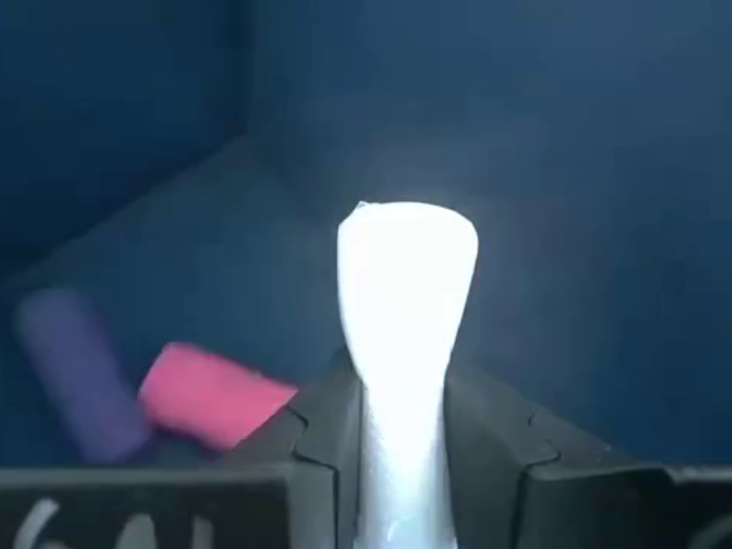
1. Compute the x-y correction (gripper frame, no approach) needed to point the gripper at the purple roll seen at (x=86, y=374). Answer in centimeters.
Move the gripper 15.5 cm left and 9.1 cm down.
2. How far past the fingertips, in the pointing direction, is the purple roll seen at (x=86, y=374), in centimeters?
Close to 14.0 cm.
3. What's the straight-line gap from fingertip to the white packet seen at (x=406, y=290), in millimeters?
That's about 22 mm.
